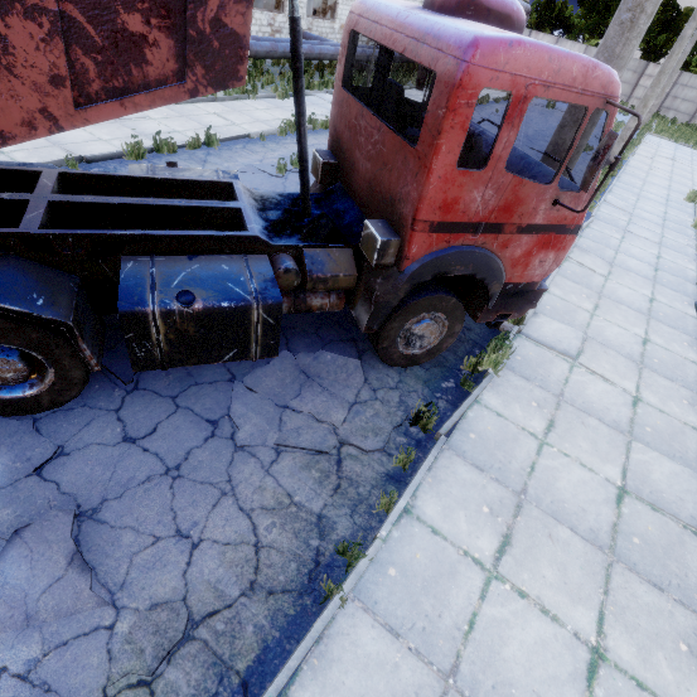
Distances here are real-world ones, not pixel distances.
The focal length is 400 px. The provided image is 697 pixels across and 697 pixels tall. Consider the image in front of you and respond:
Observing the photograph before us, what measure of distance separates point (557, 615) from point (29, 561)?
4.44 m

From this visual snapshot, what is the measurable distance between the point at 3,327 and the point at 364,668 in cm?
399

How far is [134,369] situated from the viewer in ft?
12.6

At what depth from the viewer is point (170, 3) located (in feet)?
7.40

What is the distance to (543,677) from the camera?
328 centimetres

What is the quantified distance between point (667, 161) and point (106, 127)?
26.5 metres

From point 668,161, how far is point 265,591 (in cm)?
2859

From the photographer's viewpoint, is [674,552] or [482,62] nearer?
[482,62]

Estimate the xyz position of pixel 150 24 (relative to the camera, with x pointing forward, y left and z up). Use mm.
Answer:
(2290, 1110, 1822)

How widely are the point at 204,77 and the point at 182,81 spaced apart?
0.14 m

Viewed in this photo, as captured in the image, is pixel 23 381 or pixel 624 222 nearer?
pixel 23 381

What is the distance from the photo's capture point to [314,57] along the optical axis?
18718mm

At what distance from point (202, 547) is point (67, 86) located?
11.4 ft

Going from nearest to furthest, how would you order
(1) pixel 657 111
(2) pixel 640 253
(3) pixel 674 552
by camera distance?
(3) pixel 674 552 < (2) pixel 640 253 < (1) pixel 657 111

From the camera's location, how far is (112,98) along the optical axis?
2465mm

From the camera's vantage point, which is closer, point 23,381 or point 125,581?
point 125,581

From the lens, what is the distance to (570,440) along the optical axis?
5.25 metres

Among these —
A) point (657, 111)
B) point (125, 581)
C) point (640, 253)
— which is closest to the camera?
point (125, 581)

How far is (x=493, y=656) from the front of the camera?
3.33m

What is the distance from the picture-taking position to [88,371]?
398 cm

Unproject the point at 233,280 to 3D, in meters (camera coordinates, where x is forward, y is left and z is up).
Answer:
(3.92, 1.10, 0.66)

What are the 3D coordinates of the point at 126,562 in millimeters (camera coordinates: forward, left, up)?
(3367, 1817, -1760)

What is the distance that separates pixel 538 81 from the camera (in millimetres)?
3328
